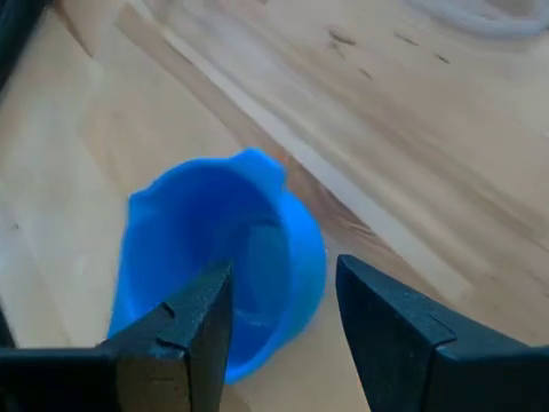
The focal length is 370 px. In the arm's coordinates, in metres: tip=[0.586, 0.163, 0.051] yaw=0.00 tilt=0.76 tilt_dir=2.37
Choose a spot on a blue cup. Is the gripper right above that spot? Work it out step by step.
Blue cup: pixel (261, 266)
Spot straight below the gripper: (300, 270)
Error right in the picture ≈ -0.037 m
Error up in the picture ≈ 0.000 m
Picture right, in the arm's axes = (cos(yaw), sin(yaw)) = (cos(0.00), sin(0.00)) = (1.000, 0.000)
Picture up, in the arm's axes = (-sin(yaw), cos(yaw)) = (0.000, 1.000)
Move = error right × picture right + error up × picture up = -0.037 × (1.000, 0.000) + 0.000 × (0.000, 1.000) = (-0.037, 0.000) m
Target = tip + move = (0.586, 0.163) + (-0.037, 0.000) = (0.549, 0.163) m
Length of the move = √((-0.037)² + 0.000²) = 0.037 m
Lined up (within 0.02 m)? 0.037 ≥ 0.02, so no
